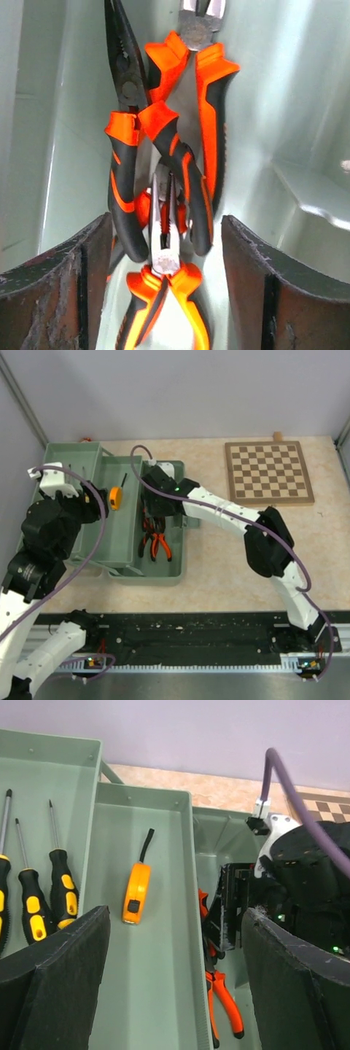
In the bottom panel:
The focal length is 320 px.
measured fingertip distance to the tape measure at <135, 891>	189 millimetres
